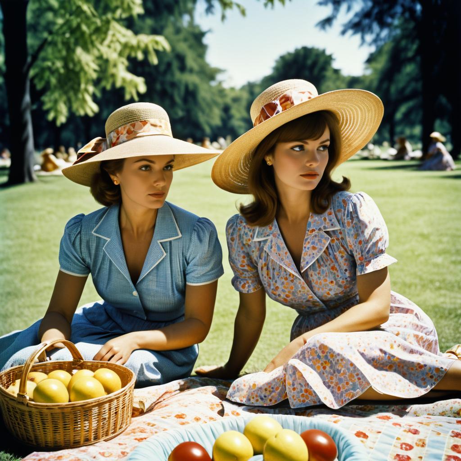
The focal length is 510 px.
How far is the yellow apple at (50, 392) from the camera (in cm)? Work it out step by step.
Endpoints: (33, 393), (68, 393)
True size ≈ 16.0 cm
Size in the image = 68 - 33 = 35 px
Distance = focal length · true size / size in the image = 510 · 16.0 / 35 = 233.1 cm
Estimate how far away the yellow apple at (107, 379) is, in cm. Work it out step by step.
Endpoints: (99, 368), (118, 390)
True size ≈ 13.9 cm
Size in the image = √((118 - 99)² + (390 - 368)²) = 29 px
Distance = focal length · true size / size in the image = 510 · 13.9 / 29 = 244.4 cm
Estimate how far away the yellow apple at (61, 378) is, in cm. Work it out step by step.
Endpoints: (48, 373), (68, 384)
True size ≈ 11.1 cm
Size in the image = √((68 - 48)² + (384 - 373)²) = 23 px
Distance = focal length · true size / size in the image = 510 · 11.1 / 23 = 246.1 cm
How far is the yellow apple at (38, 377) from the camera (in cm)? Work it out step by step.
Endpoints: (27, 377), (47, 377)
True size ≈ 10.0 cm
Size in the image = 47 - 27 = 20 px
Distance = focal length · true size / size in the image = 510 · 10.0 / 20 = 255.0 cm
